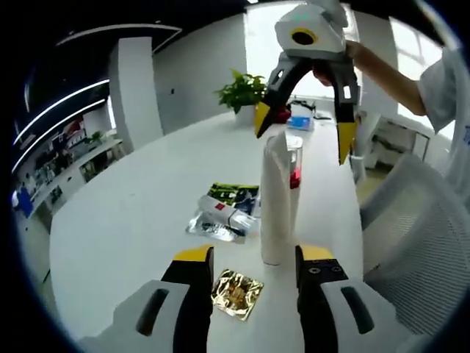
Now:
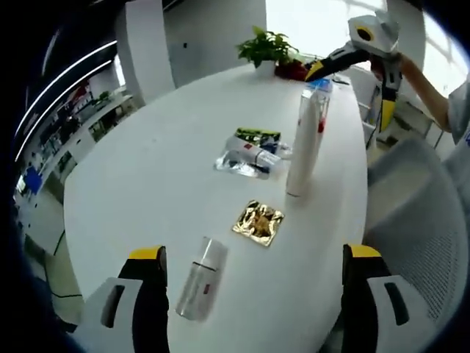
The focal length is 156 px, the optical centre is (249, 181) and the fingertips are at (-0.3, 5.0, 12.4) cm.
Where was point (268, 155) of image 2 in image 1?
[242, 216]
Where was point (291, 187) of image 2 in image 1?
[267, 254]
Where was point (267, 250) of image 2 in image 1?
[244, 325]
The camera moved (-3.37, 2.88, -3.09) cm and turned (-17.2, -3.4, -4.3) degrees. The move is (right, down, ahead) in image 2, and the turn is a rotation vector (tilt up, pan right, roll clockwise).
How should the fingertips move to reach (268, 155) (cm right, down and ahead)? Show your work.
Same point in image 1: (242, 216)
Lens distortion: small
With the camera's turn undone = (242, 216) rotated by (17.2, 3.4, 4.3) degrees = (251, 168)
Shift in x = 251 − 268 = -17 px
Pixels from centre = 251 − 249 = 2 px
Depth = (focal length × move right − pixels from centre × move ahead) / shift = (156 × (-3.37) − 2 × (-3.09)) / (-17) = (-525.72 − (-6.18)) / (-17) = -519.54 / (-17) = 30.6 cm
Right of the camera = (x − centre x) × depth / focal length = (268 − 249) × 30.6 / 156 = 3.7 cm
Down from the camera = (y − centre y) × depth / focal length = (155 − 181) × 30.6 / 156 = -5.1 cm
Offset = (right, down, depth) − fingertips = (3.7, -5.1, 30.6) − (-0.3, 5.0, 12.4) = (4.0, -10.1, 18.2) cm
Would closing now pinch that exact spot? no
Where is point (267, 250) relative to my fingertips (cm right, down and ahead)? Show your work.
Same point in image 1: (244, 325)
Lens distortion: too large to triangulate
Estimated depth ≈ 20.9 cm
Right of the camera ≈ 2.6 cm
Down from the camera ≈ 10.0 cm
Offset = (right, down, depth) − fingertips = (2.6, 10.0, 20.9) − (-0.3, 5.0, 12.4) = (2.9, 5.0, 8.5) cm
Would closing now pinch that exact spot? no
